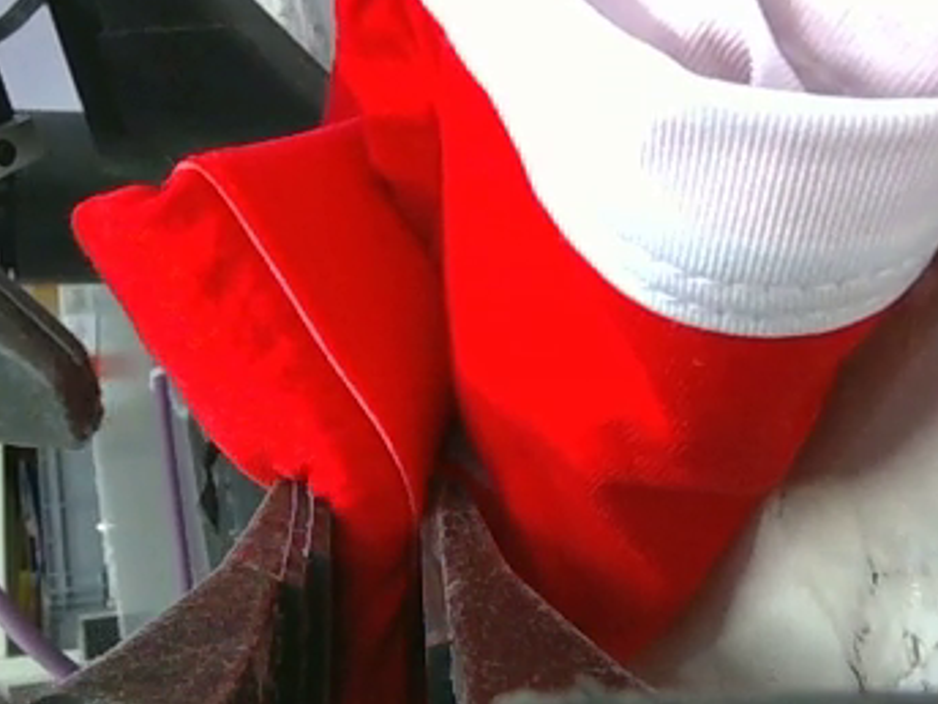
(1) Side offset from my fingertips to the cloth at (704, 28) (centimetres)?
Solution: From here, 2.7 cm to the right.
